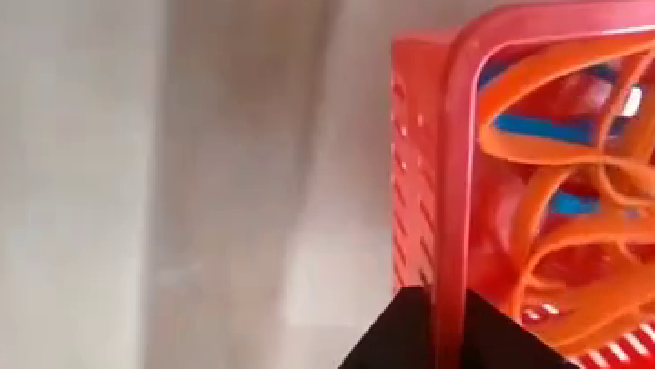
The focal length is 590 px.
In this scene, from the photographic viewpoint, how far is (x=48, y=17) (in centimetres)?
15.8

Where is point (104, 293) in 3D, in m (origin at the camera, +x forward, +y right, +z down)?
(0.190, -0.069, 0.034)

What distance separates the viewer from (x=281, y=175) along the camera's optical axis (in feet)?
0.594

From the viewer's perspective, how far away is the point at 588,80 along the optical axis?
14.8 centimetres

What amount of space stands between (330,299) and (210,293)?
0.039 m

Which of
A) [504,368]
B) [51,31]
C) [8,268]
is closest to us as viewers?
[504,368]

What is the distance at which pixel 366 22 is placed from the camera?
0.167 m

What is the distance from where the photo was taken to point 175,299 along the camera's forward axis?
193 millimetres

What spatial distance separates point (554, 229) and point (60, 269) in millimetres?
144

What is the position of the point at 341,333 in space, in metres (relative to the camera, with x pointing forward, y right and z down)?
(0.207, 0.005, 0.053)

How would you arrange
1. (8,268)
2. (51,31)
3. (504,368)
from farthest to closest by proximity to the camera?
(8,268), (51,31), (504,368)

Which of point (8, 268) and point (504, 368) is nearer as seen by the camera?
point (504, 368)

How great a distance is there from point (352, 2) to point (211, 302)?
10.4cm

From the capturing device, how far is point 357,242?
19.3 centimetres

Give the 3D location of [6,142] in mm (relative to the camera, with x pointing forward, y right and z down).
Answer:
(169, -86, -11)

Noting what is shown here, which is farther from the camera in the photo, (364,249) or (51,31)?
(364,249)

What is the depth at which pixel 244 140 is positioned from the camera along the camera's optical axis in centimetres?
17.6

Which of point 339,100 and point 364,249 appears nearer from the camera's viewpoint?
point 339,100

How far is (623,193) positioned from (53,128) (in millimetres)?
154

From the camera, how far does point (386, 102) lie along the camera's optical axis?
0.582 feet

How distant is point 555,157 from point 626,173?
0.022 meters

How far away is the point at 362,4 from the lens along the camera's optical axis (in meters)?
0.165

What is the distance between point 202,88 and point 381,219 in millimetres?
68
